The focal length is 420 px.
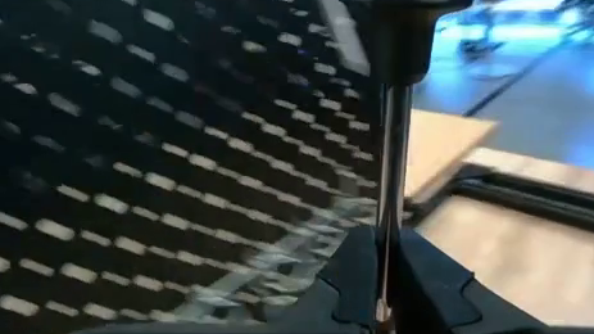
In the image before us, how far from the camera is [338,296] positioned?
0.067 m

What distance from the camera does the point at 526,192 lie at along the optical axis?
61.7cm

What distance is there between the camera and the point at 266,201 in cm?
27.3

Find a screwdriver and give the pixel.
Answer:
[386, 132]

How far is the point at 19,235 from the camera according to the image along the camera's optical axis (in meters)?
0.189

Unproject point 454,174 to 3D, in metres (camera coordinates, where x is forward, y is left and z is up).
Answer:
(0.689, -0.272, -0.012)

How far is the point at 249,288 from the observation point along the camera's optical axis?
0.274 metres

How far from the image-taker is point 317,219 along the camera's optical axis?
0.304 meters

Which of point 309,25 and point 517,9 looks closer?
point 309,25

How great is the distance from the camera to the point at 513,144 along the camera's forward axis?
8.545ft

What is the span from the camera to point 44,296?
200mm

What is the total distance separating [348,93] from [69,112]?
0.585ft

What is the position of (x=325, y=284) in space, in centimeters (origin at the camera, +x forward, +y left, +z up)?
(7.2, -0.5, -2.0)

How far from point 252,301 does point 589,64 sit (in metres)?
4.535

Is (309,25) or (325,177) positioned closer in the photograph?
(309,25)

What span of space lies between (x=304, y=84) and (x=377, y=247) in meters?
0.201

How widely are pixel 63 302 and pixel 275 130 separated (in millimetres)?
144

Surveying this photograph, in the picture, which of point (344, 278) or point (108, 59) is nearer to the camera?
point (344, 278)
